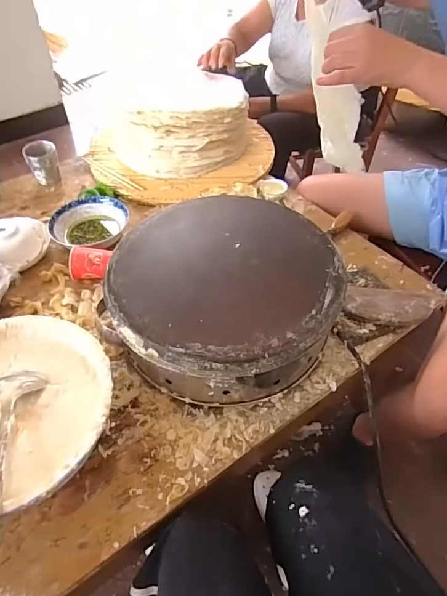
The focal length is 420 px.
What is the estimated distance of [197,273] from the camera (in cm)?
65.2

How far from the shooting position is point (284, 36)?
143.7cm

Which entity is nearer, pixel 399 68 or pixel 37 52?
pixel 399 68

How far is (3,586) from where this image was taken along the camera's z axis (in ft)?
1.705

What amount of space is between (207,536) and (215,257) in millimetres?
393

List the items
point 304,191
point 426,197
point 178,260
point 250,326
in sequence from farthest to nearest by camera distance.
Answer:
point 304,191, point 426,197, point 178,260, point 250,326

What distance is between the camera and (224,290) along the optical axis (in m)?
0.632

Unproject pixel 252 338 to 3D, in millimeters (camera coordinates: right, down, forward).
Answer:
(39, 56, 572)

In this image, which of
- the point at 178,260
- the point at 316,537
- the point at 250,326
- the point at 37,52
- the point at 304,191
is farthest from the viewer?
the point at 37,52

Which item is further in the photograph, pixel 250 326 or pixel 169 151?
pixel 169 151

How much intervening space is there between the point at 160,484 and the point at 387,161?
208.9cm

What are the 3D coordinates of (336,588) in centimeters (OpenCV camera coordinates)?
(12.2, 31.3, 44.8)

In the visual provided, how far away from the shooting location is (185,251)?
683 mm

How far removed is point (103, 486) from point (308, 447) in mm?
643

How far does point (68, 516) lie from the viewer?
1.882ft

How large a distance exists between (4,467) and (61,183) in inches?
31.33

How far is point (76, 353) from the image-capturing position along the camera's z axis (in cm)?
65.0

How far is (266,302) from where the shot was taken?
619 millimetres

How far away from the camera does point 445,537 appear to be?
0.985 meters

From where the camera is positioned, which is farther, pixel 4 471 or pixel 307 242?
pixel 307 242

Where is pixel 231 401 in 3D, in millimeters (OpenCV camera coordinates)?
(13, 157, 629)

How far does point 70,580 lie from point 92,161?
98.3cm

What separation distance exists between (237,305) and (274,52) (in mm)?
1275
